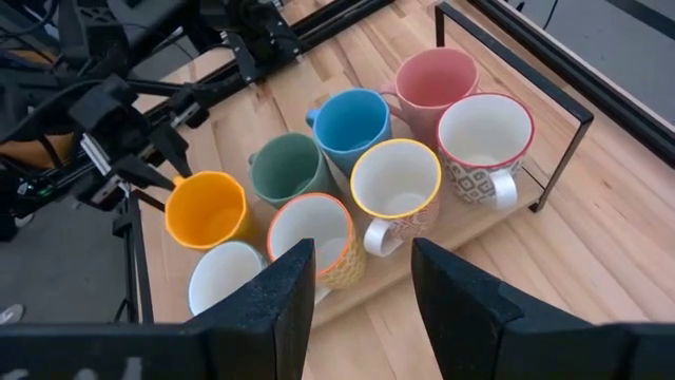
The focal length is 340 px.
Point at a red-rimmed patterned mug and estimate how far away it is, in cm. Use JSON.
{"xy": [486, 122], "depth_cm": 33.5}
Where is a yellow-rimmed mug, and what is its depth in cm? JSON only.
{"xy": [209, 220], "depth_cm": 41.9}
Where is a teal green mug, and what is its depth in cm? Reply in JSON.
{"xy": [289, 172], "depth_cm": 43.4}
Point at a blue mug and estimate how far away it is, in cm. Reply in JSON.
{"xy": [350, 122], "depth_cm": 43.5}
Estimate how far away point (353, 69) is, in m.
0.623
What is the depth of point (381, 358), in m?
0.397
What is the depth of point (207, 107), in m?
0.704
